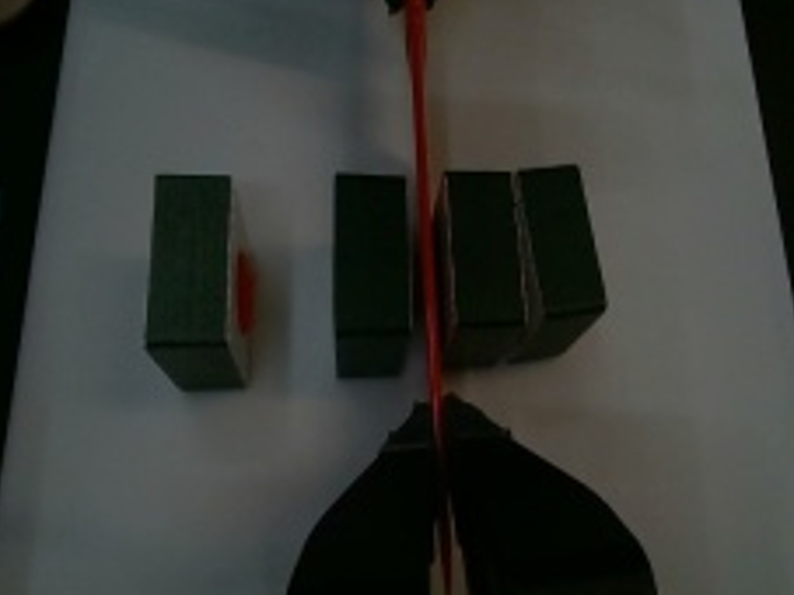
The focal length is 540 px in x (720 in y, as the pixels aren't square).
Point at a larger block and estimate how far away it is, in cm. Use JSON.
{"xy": [201, 264], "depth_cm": 13.4}
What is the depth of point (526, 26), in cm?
20.9
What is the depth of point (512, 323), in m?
0.139
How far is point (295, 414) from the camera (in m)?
0.161
